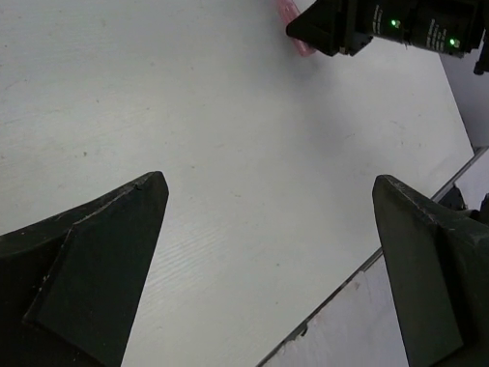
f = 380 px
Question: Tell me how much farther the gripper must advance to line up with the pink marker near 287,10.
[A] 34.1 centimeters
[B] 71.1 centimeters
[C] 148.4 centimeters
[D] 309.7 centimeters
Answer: [A]

